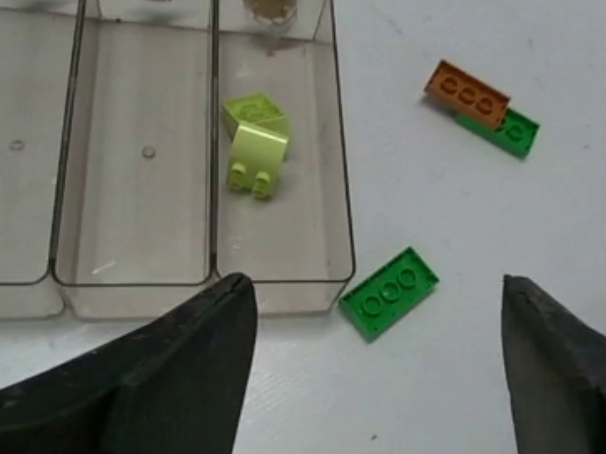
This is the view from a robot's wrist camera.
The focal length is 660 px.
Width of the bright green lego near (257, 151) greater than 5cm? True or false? false
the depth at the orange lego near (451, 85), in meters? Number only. 0.513
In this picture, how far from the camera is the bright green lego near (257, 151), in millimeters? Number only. 408
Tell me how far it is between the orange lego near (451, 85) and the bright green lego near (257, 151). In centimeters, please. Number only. 17.7
